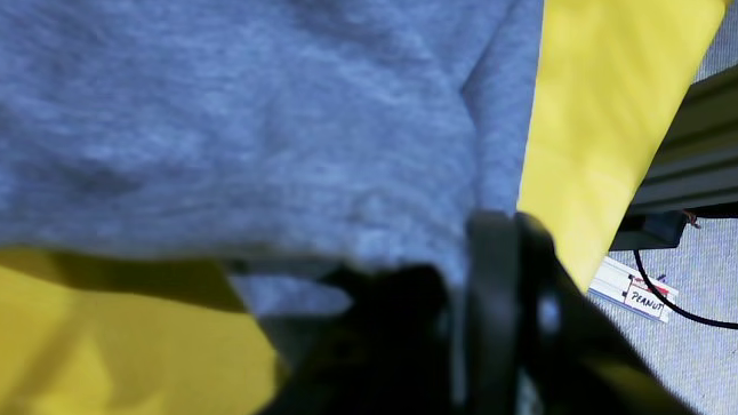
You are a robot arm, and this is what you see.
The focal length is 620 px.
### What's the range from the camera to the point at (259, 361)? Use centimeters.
approximately 20.7 centimeters

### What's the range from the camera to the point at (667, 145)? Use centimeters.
approximately 37.8 centimeters

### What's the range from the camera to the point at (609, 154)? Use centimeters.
approximately 23.5 centimeters

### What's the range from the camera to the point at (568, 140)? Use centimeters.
approximately 23.3 centimeters

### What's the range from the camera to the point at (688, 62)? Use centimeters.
approximately 24.6 centimeters

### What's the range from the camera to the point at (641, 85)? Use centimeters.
approximately 24.1 centimeters

